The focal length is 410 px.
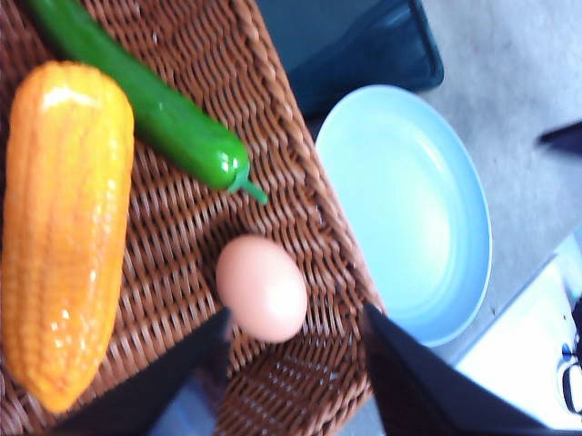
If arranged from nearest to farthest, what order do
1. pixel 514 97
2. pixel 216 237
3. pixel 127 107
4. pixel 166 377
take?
pixel 166 377
pixel 127 107
pixel 216 237
pixel 514 97

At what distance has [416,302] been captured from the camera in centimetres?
33.6

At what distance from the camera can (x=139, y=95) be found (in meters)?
0.21

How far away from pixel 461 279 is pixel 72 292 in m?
0.31

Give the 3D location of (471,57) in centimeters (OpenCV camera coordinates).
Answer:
(19.1, -18.1, 47.1)

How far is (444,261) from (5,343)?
31.8cm

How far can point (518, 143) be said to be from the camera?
49.4cm

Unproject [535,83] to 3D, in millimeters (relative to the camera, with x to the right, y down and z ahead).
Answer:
(311, -180, 555)

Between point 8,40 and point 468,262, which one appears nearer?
point 8,40

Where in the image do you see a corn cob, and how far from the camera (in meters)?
(65, 228), 0.159 meters

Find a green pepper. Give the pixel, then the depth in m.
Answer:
[155, 113], 0.208 m

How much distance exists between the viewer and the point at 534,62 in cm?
56.9

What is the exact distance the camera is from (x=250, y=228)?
24.9 cm

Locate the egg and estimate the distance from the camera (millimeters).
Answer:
[262, 288], 210 millimeters

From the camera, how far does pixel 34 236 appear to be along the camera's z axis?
156mm

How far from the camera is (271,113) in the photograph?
22.8 cm

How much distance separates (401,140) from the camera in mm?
366

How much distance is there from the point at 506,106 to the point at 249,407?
0.45 meters

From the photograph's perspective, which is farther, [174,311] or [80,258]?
[174,311]

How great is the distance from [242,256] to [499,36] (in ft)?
1.59
